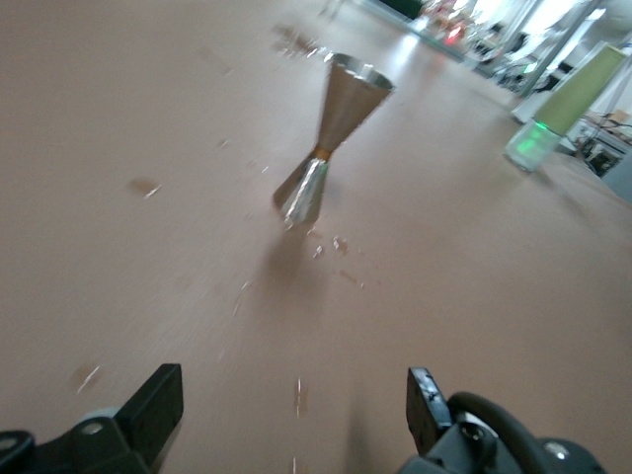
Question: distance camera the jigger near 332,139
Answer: The jigger near 332,139 sits about 0.272 m away.

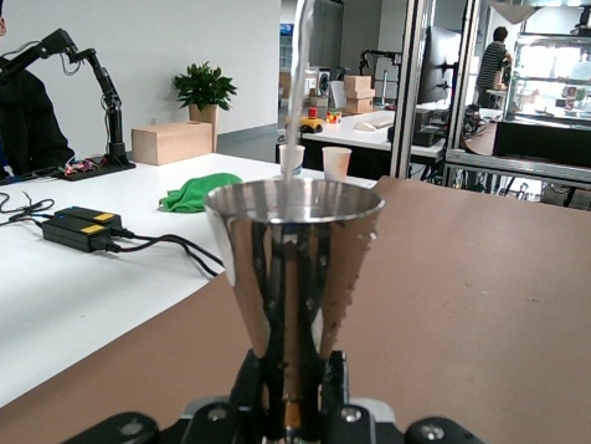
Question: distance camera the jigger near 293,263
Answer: The jigger near 293,263 sits about 0.118 m away.

